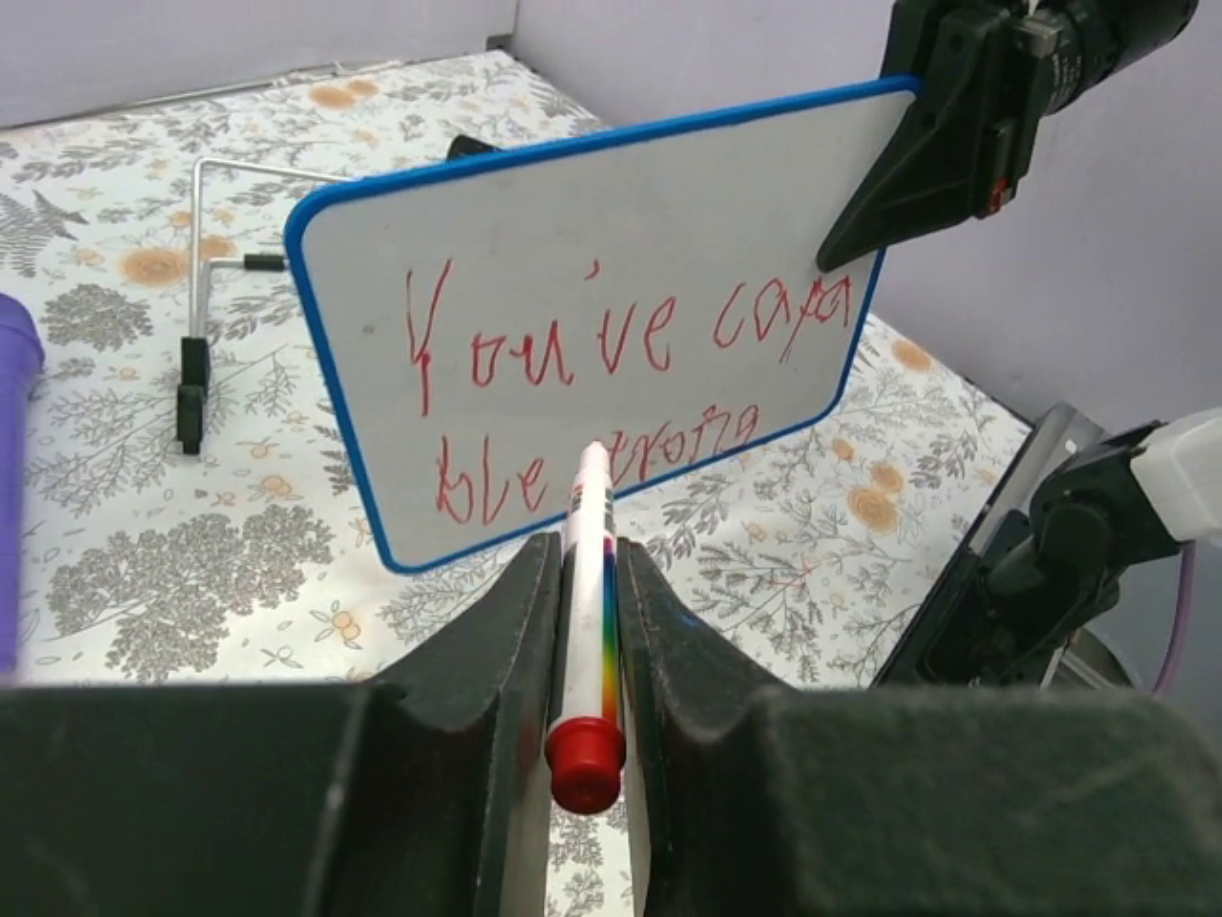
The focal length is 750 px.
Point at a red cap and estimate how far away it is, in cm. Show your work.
Pixel: (583, 749)
Edges: (580, 719), (596, 811)
Size in the image = √((596 − 580)² + (811 − 719)²) = 93 px
Actual size ≈ 1.1 cm
Distance from the camera = focal length × actual size ÷ size in the image = 750 × 1.1 ÷ 93 = 8.9 cm
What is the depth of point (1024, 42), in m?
0.310
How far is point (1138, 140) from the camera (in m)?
0.576
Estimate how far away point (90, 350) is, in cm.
44.5
